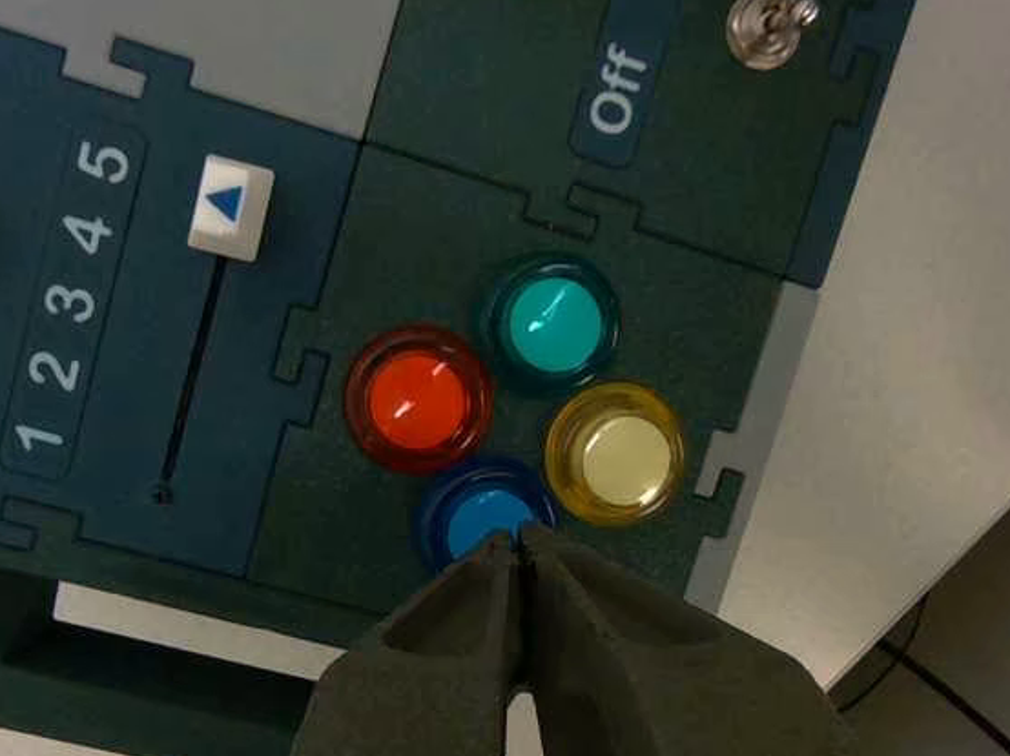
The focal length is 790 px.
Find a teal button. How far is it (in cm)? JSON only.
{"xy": [553, 314], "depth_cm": 16.9}
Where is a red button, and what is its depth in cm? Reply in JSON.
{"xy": [418, 383], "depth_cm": 16.8}
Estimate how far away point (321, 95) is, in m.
0.167
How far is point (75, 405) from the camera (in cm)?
16.9
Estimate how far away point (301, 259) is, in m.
0.170
